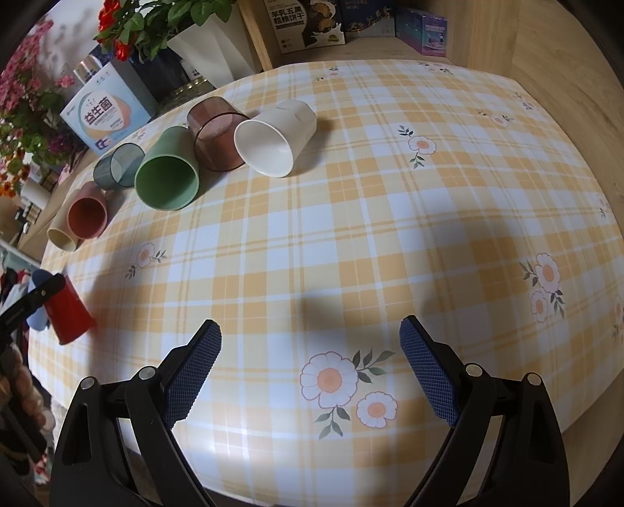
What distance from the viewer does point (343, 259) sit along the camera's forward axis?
181mm

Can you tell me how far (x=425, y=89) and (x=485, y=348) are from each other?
34.4cm

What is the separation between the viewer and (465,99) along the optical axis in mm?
242

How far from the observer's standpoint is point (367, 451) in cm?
12.1

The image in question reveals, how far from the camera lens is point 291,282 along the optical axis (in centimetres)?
18.2

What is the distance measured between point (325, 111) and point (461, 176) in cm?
18.3

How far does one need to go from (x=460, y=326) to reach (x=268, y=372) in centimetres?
14.0

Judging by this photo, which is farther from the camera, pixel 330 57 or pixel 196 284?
pixel 330 57

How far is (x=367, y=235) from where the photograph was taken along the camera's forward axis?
0.18 meters

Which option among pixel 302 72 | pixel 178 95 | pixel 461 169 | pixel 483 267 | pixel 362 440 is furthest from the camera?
pixel 178 95

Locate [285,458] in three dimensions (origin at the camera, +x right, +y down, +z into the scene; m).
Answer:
(-0.016, 0.142, 0.129)

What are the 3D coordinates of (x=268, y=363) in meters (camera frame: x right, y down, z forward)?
(-0.028, 0.075, 0.161)

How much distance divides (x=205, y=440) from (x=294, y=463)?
0.246 feet

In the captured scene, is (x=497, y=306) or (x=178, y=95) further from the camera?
(x=178, y=95)

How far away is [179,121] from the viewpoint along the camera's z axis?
35.4 cm

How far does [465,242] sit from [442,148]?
0.11 meters

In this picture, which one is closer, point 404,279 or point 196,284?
point 404,279

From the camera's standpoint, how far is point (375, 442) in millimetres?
123

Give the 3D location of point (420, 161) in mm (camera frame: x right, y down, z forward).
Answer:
(110, -96, 204)

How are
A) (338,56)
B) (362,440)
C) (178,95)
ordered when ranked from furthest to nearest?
(178,95)
(338,56)
(362,440)

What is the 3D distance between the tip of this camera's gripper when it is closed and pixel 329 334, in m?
0.04

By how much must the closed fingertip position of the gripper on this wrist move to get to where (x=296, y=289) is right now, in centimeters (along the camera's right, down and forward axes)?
(-0.9, -1.4, 5.0)

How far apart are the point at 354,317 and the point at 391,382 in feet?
0.17

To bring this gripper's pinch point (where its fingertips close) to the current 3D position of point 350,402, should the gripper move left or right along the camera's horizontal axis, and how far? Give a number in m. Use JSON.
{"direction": "right", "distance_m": 0.027}

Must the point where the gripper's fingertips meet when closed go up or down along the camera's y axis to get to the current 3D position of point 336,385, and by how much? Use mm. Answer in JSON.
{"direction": "down", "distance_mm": 48}

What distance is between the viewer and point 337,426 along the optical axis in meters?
0.13

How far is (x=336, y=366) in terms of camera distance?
0.15 m
